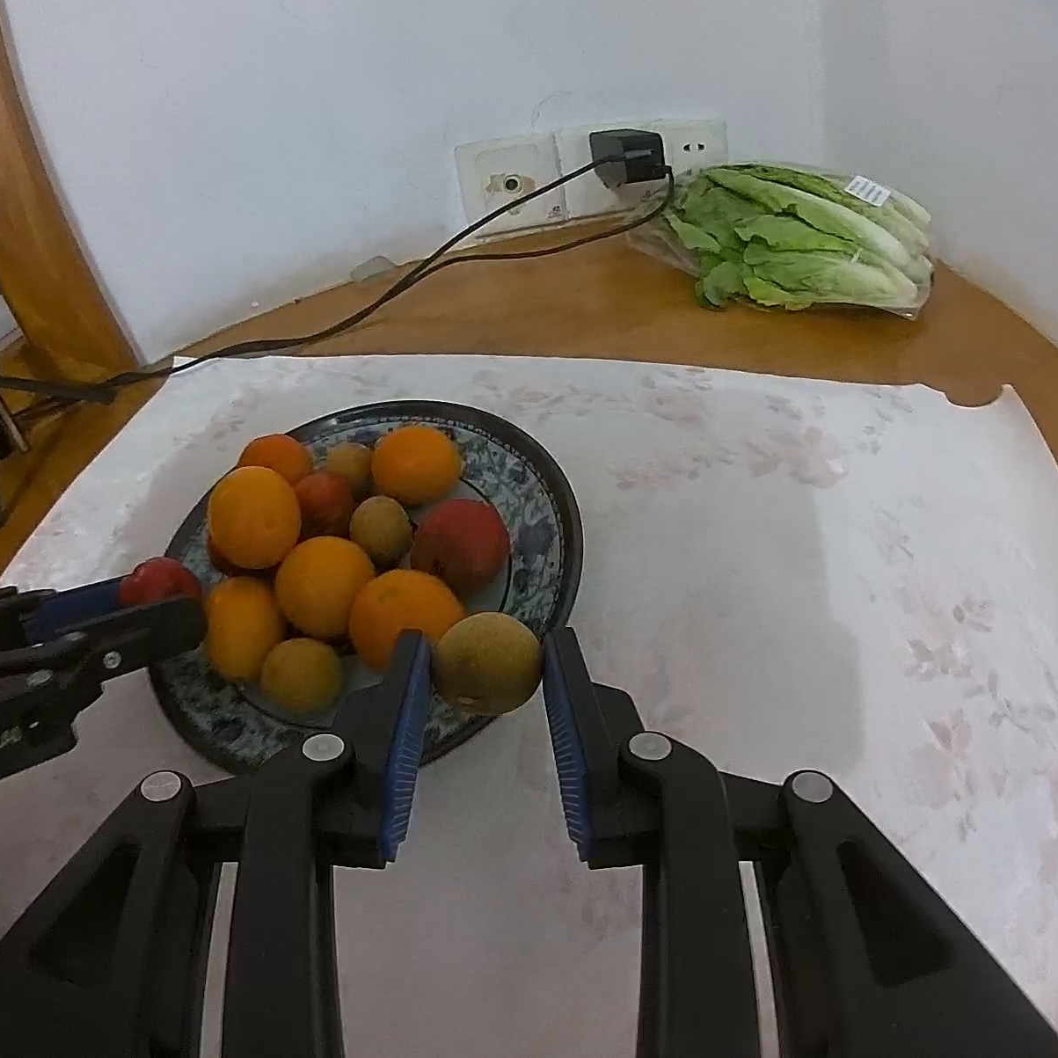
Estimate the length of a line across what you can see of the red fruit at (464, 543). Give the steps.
Physical size ≈ 3.0 cm
Opposite edges: (423, 520), (503, 566)
Size in the image = sqrt((503 - 423)^2 + (566 - 520)^2) = 92 px
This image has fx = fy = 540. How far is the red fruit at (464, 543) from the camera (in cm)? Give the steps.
Depth = focal length * physical size / size in the image = 540 * 3.0 / 92 = 17.6 cm
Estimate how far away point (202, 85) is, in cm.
28.7
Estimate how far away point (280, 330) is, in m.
0.402
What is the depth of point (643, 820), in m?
0.067
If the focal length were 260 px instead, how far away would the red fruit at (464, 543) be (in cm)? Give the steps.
Depth = focal length * physical size / size in the image = 260 * 3.0 / 92 = 8.5 cm
